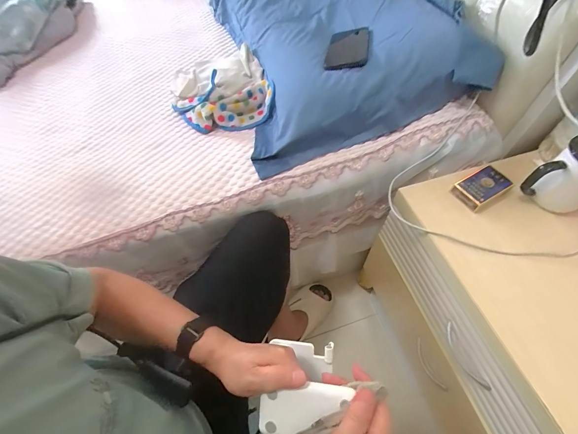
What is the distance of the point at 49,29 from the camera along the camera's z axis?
2.420ft

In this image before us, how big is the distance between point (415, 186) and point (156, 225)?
466mm

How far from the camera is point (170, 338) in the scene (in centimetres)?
35.3

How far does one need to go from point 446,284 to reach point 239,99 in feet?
1.732

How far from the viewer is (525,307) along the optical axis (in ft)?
1.365

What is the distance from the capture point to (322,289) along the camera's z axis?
0.854 m

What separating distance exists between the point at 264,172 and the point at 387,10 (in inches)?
16.71

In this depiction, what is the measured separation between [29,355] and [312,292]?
0.679 metres

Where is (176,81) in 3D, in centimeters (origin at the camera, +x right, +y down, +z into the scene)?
(-29.7, -35.7, 73.3)

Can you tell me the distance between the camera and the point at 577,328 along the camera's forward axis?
38.2 cm

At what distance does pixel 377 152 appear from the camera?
526 millimetres

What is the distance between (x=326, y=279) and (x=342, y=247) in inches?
10.48

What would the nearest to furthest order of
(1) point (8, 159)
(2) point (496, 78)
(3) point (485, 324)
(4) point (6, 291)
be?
(4) point (6, 291) < (3) point (485, 324) < (2) point (496, 78) < (1) point (8, 159)

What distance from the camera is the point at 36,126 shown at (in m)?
0.771

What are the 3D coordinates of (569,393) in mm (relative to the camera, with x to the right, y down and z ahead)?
(373, 234, 369)

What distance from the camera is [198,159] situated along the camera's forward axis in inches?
21.49

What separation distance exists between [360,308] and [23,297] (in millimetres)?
782

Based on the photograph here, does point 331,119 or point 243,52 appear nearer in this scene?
point 331,119

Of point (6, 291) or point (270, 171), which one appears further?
point (270, 171)

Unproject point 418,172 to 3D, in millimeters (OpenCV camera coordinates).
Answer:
(248, -84, 533)

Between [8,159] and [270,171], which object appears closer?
[270,171]

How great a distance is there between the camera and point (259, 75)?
628mm

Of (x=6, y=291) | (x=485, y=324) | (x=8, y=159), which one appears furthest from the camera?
(x=8, y=159)
